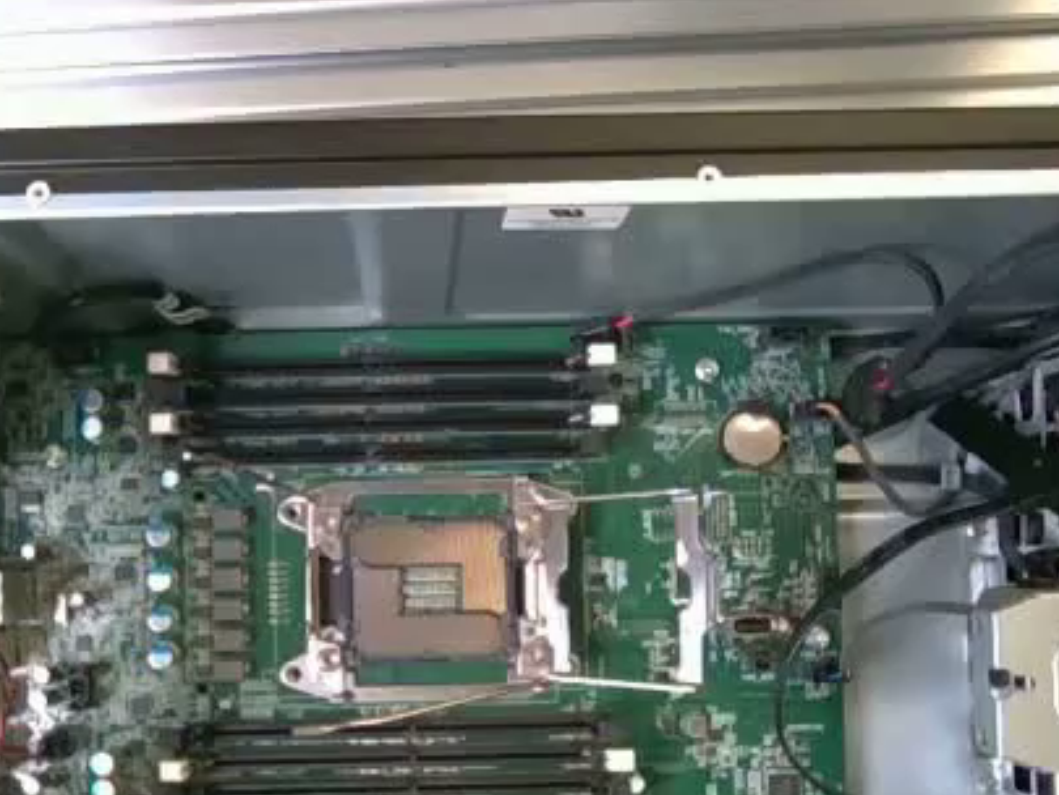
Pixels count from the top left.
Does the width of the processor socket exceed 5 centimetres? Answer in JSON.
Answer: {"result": true}
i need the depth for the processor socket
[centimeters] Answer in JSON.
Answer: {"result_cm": 35.6}
